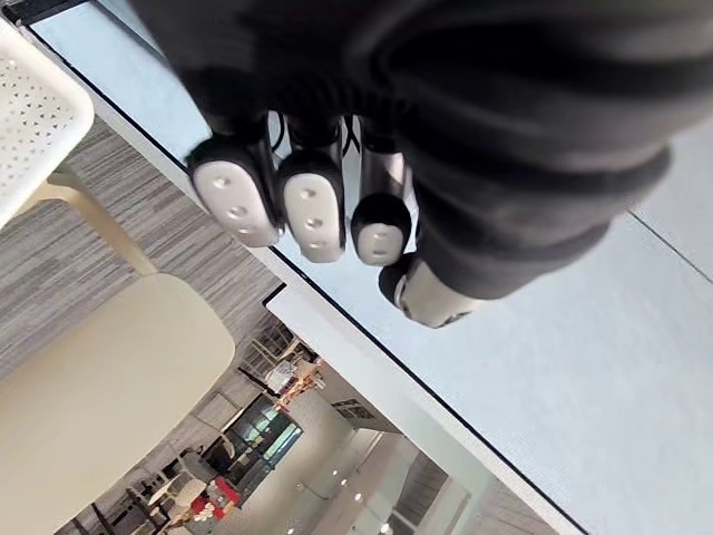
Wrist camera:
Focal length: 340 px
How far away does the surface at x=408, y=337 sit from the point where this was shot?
about 52.7 centimeters
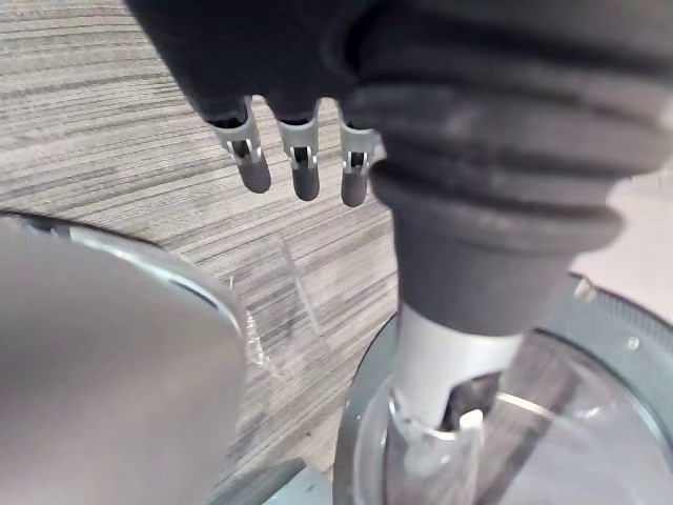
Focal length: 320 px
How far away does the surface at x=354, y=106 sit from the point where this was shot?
about 6.1 centimeters
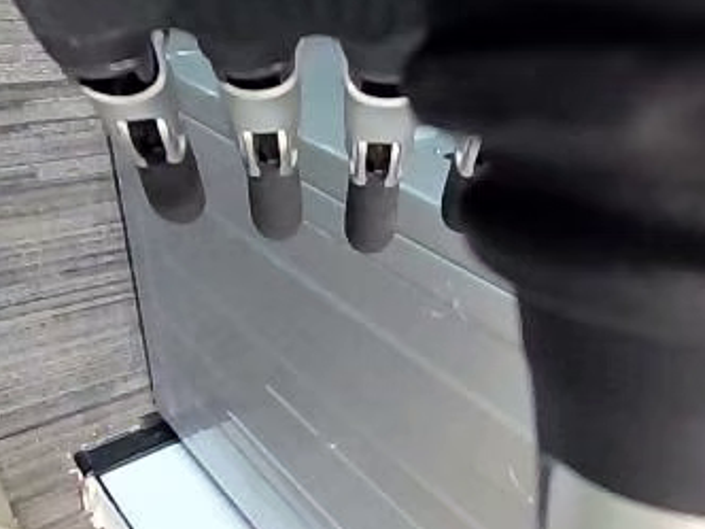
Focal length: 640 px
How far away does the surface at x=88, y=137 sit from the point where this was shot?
about 70.8 centimeters
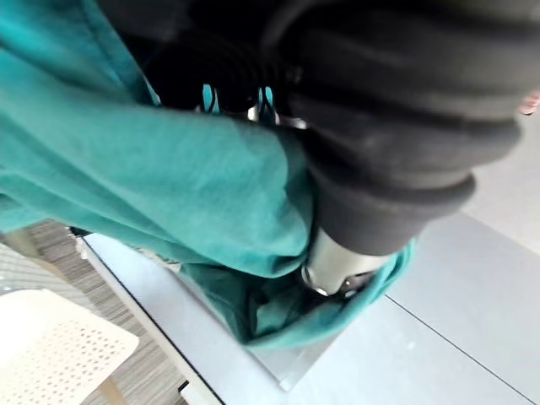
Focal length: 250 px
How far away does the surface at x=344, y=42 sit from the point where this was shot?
about 5.4 centimeters
